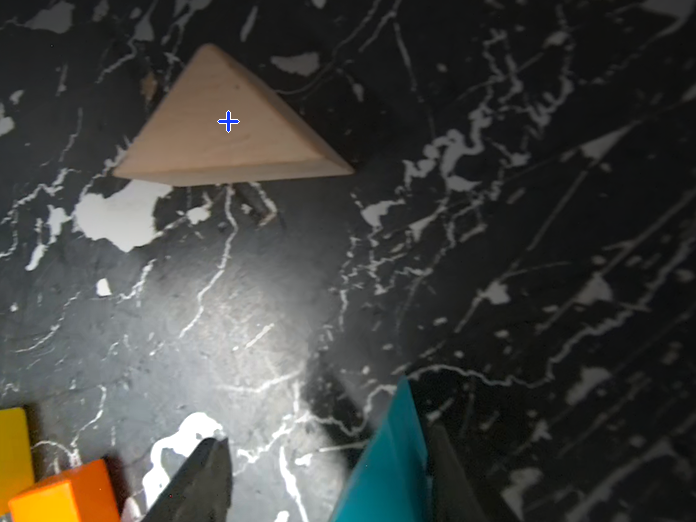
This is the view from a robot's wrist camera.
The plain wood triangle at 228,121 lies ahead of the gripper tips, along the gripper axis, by 3.3 cm.
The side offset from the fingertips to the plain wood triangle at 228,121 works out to 2.4 cm to the left.
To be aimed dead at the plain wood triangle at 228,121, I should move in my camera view up.
